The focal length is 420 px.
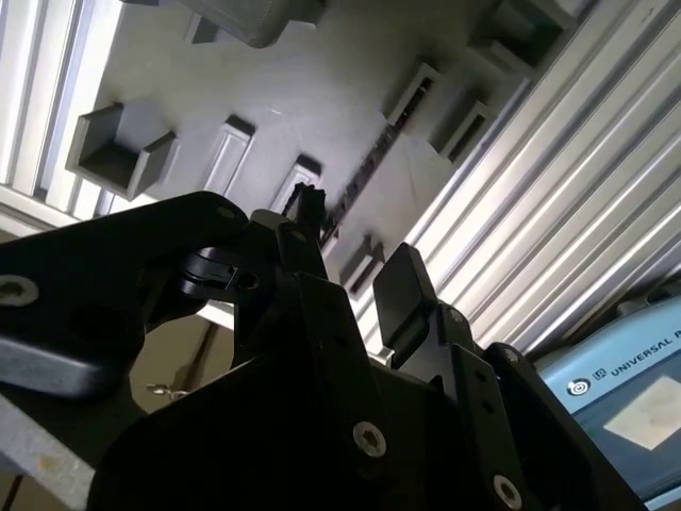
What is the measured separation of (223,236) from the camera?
0.096 metres

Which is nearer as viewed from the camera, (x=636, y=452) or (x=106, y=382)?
(x=106, y=382)

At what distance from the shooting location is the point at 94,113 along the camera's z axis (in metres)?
0.225

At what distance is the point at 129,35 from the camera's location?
23.1 cm

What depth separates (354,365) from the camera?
0.077 m

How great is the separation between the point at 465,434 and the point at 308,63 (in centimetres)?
21.7

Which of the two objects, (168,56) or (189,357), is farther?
(189,357)

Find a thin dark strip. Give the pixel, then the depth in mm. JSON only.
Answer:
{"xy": [367, 160], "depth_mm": 261}

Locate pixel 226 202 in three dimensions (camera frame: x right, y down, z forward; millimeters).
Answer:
(-29, -13, 107)

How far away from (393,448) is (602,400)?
1.111ft

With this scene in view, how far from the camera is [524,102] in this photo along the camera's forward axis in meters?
0.251

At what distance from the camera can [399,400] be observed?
84mm

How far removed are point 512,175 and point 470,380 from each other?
0.716 feet

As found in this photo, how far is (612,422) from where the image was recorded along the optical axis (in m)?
0.340

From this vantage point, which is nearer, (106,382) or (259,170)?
(106,382)

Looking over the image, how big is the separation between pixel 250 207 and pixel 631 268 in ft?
0.912

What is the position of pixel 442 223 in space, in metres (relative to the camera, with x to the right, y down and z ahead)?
(0.071, -0.022, 0.291)

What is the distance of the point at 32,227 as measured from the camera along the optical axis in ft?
0.971
